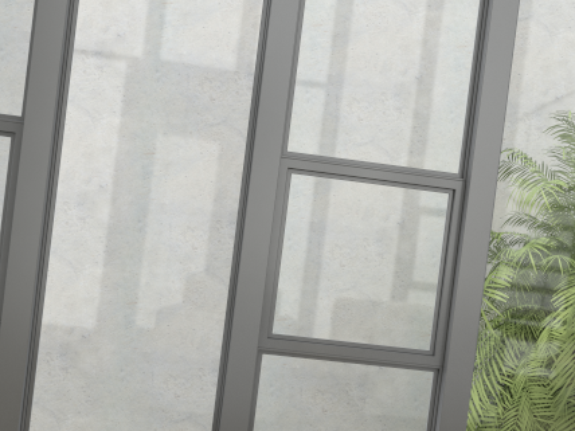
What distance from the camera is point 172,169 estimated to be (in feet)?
16.4

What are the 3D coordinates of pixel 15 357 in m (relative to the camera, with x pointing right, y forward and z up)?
(-1.08, 4.85, -0.57)

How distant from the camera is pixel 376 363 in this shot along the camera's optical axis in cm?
506

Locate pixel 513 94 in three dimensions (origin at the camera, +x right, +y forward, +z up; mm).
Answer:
(976, 5096, 521)

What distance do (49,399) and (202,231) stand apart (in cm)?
93

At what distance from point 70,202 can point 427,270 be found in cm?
152

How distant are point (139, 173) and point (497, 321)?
5.41 ft

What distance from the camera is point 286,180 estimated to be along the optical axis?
5.03 metres

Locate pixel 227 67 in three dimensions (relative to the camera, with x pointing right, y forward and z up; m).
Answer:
(-0.24, 5.01, 0.61)

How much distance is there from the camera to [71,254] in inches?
196

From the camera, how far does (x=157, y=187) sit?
4997 millimetres

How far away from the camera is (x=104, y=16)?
4978mm

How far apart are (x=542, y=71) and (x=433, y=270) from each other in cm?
98

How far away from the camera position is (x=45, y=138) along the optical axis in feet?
15.9

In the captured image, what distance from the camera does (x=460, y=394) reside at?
4972 mm

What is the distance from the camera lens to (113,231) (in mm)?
4988

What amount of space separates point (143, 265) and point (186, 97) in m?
0.72

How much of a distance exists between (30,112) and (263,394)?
1.49 metres
